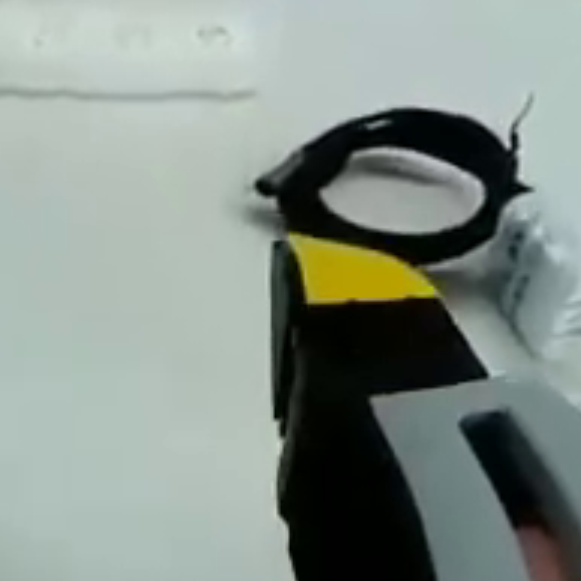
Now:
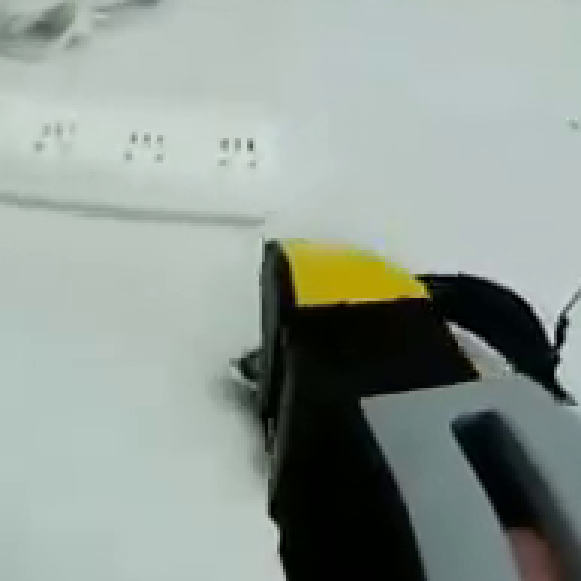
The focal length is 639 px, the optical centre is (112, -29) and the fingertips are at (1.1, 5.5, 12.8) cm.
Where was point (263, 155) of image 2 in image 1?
[237, 38]
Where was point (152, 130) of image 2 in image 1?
[137, 24]
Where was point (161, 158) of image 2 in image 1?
[147, 45]
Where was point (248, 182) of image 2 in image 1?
[225, 61]
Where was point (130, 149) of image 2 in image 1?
[120, 40]
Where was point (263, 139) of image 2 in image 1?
[236, 26]
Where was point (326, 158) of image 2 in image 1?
[289, 52]
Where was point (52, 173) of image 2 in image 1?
[50, 65]
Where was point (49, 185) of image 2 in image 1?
[47, 77]
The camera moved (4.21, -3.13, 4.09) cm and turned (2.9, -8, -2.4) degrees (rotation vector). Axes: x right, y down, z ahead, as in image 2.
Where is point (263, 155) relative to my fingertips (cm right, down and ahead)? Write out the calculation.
Match in image 1: (237, 38)
Lens distortion: too large to triangulate
Depth ≈ 30.1 cm
Right of the camera ≈ 7.5 cm
Down from the camera ≈ 9.1 cm
From the fingertips = (right, down, depth) - fingertips = (7.5, 9.1, 30.1) - (1.1, 5.5, 12.8) = (6.4, 3.6, 17.3) cm
Between the fingers? no
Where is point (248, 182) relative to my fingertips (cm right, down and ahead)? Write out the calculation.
Match in image 1: (225, 61)
Lens distortion: too large to triangulate
Depth ≈ 29.3 cm
Right of the camera ≈ 6.6 cm
Down from the camera ≈ 10.2 cm
From the fingertips = (right, down, depth) - fingertips = (6.6, 10.2, 29.3) - (1.1, 5.5, 12.8) = (5.5, 4.7, 16.5) cm
Between the fingers? no
